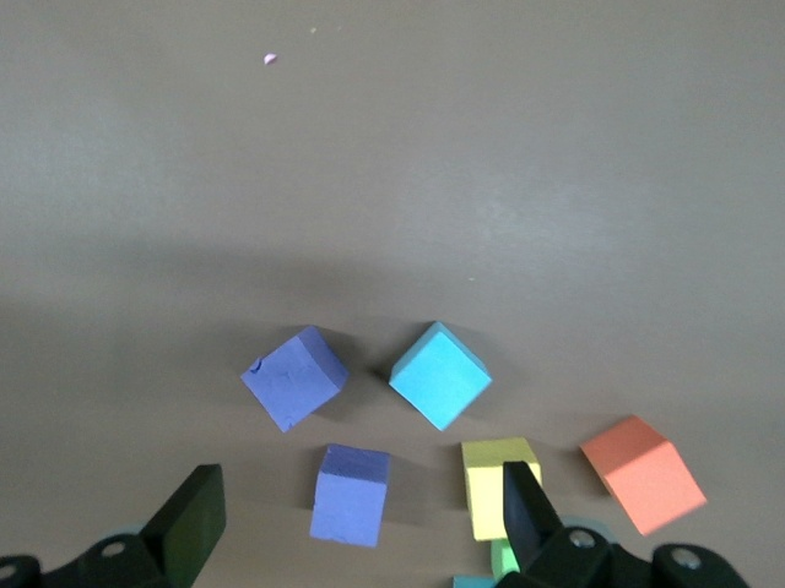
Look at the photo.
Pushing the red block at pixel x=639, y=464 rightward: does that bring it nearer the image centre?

no

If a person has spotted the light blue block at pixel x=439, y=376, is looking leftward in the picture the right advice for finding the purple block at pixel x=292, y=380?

yes

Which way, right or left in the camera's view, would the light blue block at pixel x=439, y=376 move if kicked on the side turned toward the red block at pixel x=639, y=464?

left

